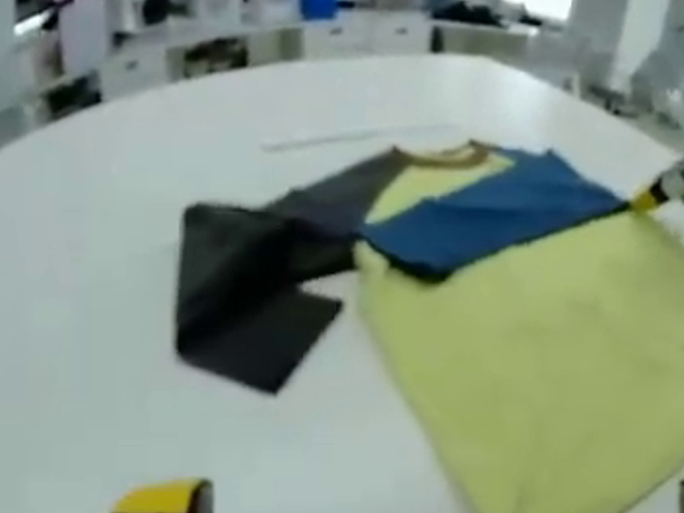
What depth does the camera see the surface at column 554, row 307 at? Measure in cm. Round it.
27 centimetres, roughly.
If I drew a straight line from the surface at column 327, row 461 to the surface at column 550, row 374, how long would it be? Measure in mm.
Around 148 millimetres, point to point.
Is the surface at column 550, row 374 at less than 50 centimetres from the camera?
Yes.
